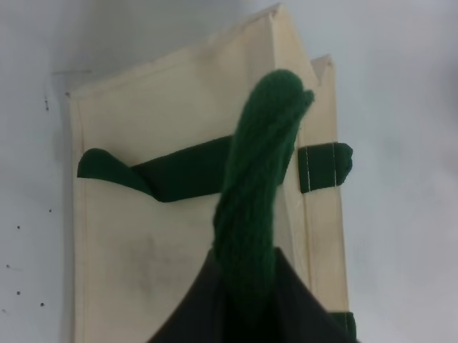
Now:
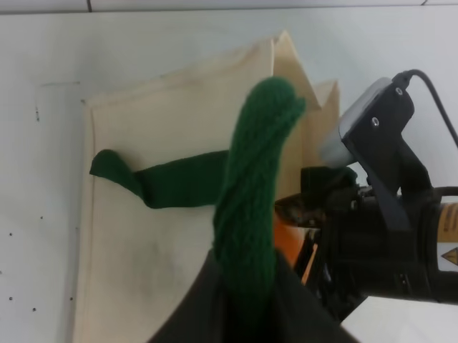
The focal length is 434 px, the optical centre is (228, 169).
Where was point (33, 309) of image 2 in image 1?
[40, 303]
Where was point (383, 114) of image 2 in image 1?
moved
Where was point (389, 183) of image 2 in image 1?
moved
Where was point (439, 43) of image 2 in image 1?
out of view
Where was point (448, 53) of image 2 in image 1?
out of view
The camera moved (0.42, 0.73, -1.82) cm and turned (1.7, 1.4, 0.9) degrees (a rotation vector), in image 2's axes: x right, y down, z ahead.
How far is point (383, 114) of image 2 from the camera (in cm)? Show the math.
In image 1: it moved, so can't triangulate
Depth ≈ 24.6 cm
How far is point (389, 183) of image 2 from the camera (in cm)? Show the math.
In image 1: it moved, so can't triangulate
Depth ≈ 24.2 cm
